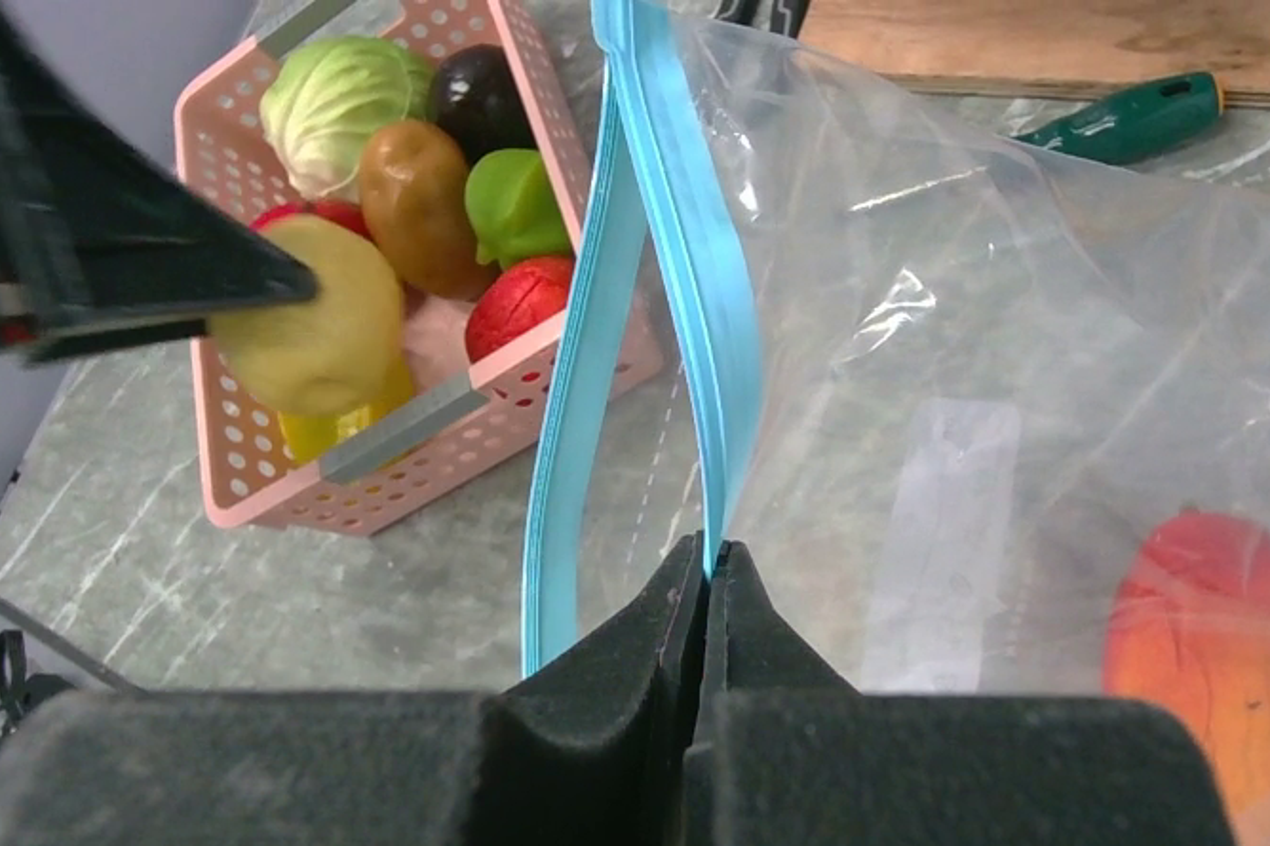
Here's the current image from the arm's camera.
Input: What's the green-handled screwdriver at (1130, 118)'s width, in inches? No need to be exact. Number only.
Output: 1
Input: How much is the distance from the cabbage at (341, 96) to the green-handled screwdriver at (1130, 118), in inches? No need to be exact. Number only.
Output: 15
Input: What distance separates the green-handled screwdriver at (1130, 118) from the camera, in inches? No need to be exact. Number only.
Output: 13
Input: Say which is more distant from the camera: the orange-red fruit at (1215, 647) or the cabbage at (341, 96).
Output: cabbage
